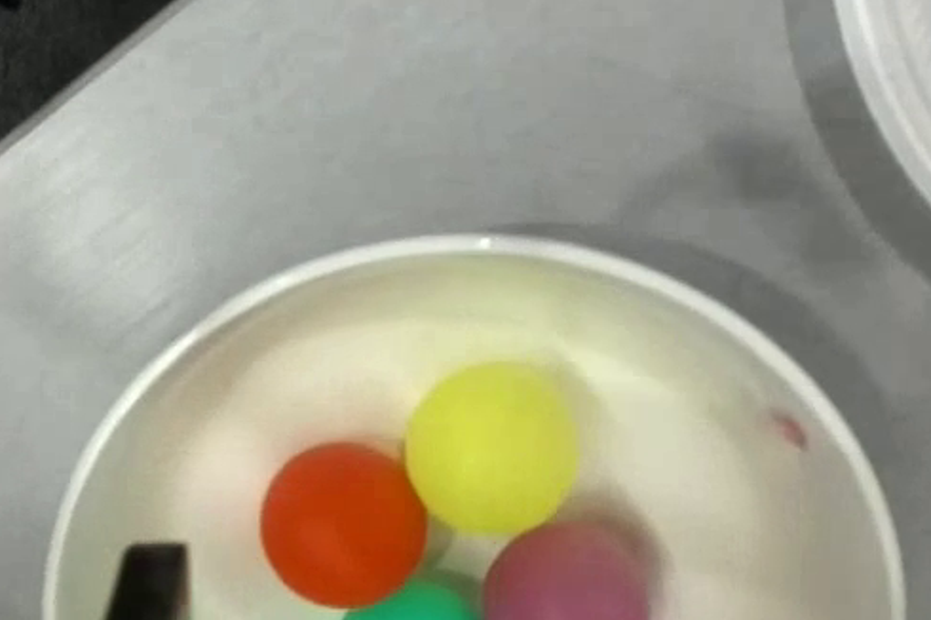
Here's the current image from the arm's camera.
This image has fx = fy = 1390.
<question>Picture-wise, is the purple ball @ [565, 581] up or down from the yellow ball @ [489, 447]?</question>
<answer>down</answer>
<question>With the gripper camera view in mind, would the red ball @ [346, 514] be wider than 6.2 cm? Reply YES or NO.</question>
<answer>NO</answer>
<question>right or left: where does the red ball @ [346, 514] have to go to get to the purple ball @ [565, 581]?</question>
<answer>right</answer>
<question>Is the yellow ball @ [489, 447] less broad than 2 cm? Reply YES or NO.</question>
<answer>NO</answer>
